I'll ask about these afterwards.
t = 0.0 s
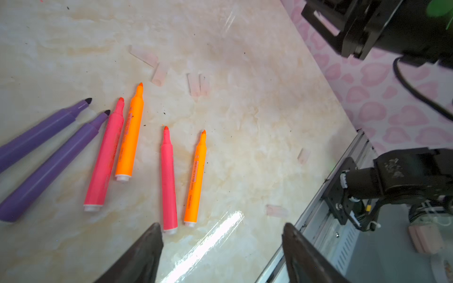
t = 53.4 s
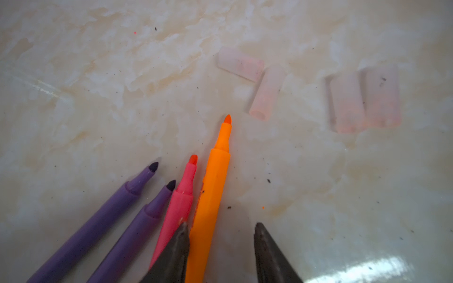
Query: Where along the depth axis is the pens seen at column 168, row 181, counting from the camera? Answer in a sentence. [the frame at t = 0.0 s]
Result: As far as I can tell, the pens seen at column 168, row 181 are 0.186 metres from the camera.
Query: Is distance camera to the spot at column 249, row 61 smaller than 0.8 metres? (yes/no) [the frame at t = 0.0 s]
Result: yes
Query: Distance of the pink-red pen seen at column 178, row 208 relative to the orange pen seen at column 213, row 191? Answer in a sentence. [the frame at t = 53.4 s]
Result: The 3D distance between the orange pen seen at column 213, row 191 and the pink-red pen seen at column 178, row 208 comes to 0.025 metres.
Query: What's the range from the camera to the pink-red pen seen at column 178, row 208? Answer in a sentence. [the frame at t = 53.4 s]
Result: From where the picture was taken, the pink-red pen seen at column 178, row 208 is about 0.103 metres away.
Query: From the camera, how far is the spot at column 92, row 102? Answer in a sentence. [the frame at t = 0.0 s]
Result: As far as I can tell, the spot at column 92, row 102 is 0.182 metres from the camera.
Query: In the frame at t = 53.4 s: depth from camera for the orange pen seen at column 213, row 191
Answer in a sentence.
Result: From the lens, the orange pen seen at column 213, row 191 is about 0.101 metres away.
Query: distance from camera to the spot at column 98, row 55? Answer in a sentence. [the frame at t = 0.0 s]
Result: Measured from the camera, the spot at column 98, row 55 is 0.203 metres away.
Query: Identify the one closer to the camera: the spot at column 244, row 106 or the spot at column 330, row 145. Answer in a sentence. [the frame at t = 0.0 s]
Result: From the camera's viewpoint, the closer of the spot at column 244, row 106 and the spot at column 330, row 145 is the spot at column 244, row 106.
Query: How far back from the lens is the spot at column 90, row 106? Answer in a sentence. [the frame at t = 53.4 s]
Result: The spot at column 90, row 106 lies at roughly 0.151 metres from the camera.
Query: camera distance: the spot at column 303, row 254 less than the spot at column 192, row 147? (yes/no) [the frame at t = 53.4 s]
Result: yes
